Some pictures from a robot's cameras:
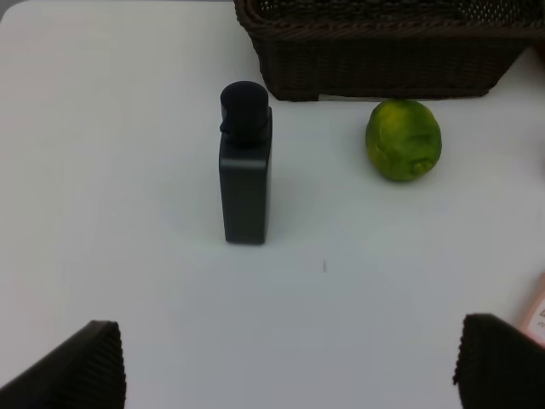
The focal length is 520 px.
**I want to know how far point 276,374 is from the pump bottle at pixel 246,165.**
14.9 cm.

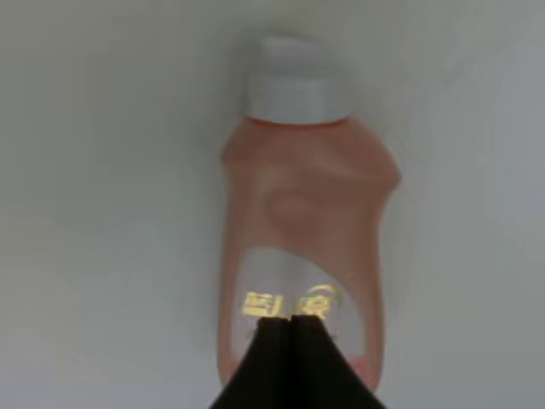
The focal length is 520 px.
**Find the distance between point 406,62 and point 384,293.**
7.7 cm.

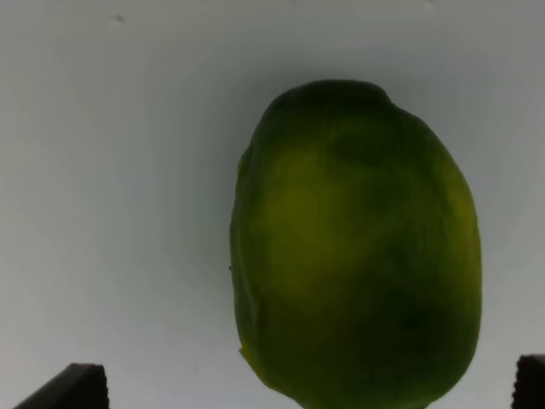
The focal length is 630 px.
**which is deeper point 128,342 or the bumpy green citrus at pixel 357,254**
Point 128,342.

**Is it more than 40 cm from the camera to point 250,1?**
No.

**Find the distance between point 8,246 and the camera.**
16.9 cm.

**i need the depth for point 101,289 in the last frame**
17.2 cm.

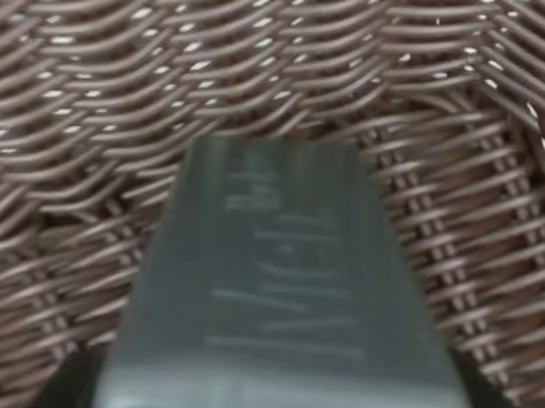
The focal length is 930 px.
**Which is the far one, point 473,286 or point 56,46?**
Point 473,286.

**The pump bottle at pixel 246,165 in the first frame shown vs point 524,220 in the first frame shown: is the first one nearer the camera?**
Yes.

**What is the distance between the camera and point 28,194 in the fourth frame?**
19.9 cm.

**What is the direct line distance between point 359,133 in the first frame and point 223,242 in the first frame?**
18.5 cm.

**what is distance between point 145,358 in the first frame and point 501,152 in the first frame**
37.9 cm.

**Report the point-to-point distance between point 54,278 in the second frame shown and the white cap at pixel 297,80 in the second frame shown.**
9.8 cm.

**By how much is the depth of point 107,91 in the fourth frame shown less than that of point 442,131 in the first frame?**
34.6 cm.

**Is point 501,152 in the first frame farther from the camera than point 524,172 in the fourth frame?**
Yes.

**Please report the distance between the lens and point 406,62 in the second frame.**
14.9 cm.

